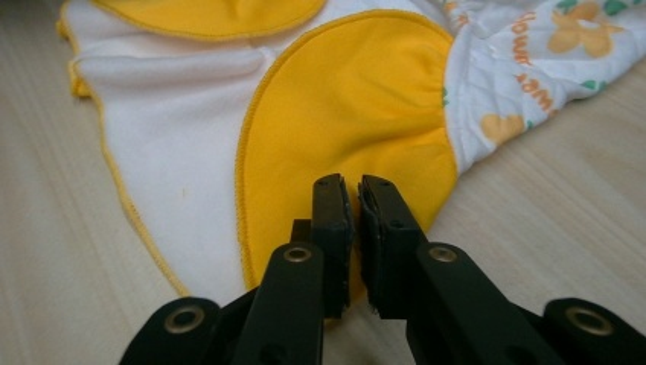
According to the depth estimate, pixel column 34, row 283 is 0.113 m from the camera.
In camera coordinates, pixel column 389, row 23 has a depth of 0.122 m.
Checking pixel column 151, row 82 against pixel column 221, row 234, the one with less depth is pixel column 221, row 234.
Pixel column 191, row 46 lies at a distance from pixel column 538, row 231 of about 0.162 m.
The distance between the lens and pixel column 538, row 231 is 0.111 m.
